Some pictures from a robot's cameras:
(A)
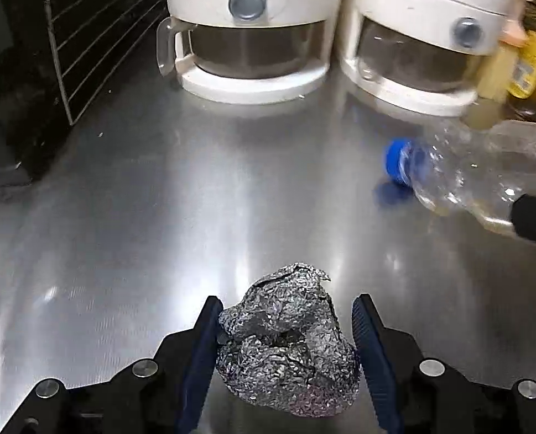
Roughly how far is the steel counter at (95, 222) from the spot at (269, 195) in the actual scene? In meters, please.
0.115 metres
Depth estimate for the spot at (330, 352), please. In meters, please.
0.090 metres
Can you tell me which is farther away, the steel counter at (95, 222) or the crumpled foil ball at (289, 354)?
the steel counter
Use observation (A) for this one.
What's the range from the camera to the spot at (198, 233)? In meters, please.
0.197 metres
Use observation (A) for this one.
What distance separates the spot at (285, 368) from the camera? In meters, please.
0.085 metres
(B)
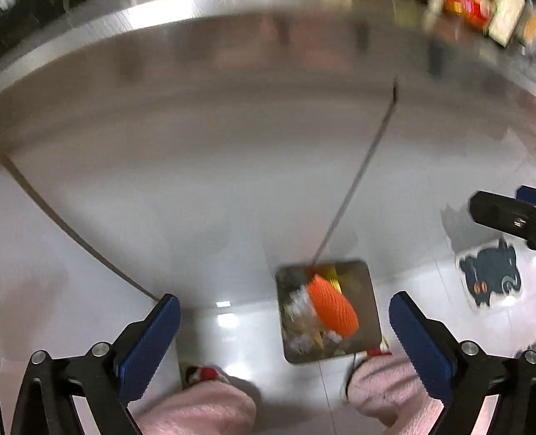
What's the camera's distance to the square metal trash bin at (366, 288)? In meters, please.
0.481 metres
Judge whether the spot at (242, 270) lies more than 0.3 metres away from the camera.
yes
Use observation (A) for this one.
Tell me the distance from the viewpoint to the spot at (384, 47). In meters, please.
0.273 metres
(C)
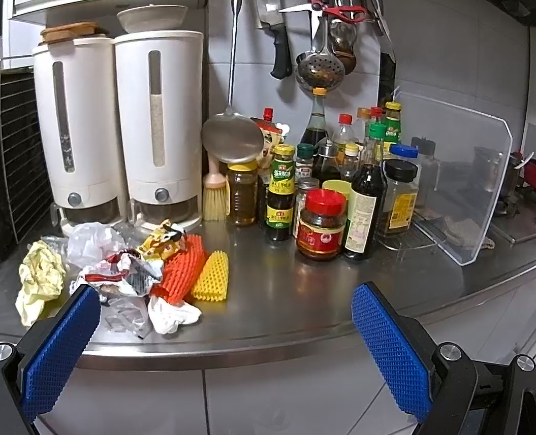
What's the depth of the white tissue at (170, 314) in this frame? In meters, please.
0.383 metres
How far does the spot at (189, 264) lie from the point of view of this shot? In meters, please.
0.445 metres
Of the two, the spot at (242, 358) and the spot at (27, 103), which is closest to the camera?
the spot at (242, 358)
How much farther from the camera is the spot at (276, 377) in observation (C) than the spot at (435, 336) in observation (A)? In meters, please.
0.303 metres
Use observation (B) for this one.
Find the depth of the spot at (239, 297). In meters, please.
0.682 metres
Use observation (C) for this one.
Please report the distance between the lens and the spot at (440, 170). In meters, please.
0.631 metres
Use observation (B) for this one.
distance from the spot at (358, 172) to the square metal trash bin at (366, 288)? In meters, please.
0.304 metres
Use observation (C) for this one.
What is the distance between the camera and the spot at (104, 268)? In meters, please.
0.380 metres
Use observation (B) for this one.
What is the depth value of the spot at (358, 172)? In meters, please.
0.270 metres
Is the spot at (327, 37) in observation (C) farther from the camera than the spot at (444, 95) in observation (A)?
yes
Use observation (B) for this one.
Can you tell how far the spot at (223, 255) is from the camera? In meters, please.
0.408 metres
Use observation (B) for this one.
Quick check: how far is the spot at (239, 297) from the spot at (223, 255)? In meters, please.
0.317 metres
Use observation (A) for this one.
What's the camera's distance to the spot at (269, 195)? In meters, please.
0.217 metres
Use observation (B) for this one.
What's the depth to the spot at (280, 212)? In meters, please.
0.318 metres
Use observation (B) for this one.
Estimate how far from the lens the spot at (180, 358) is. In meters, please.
0.689 metres
